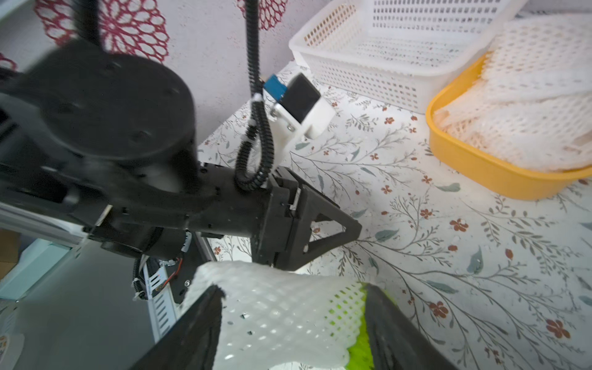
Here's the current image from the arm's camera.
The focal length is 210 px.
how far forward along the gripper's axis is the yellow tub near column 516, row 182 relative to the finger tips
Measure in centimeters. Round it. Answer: 13 cm
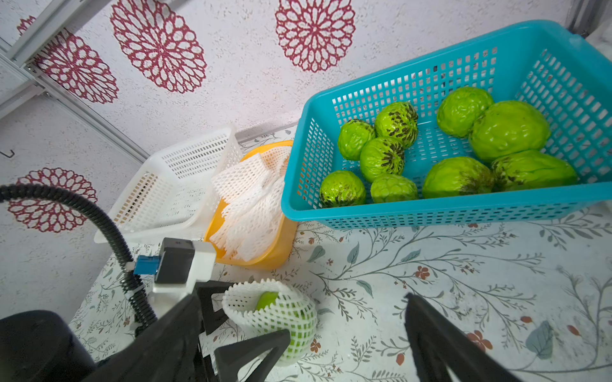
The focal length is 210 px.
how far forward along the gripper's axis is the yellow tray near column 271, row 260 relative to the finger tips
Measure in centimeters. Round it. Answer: 19 cm
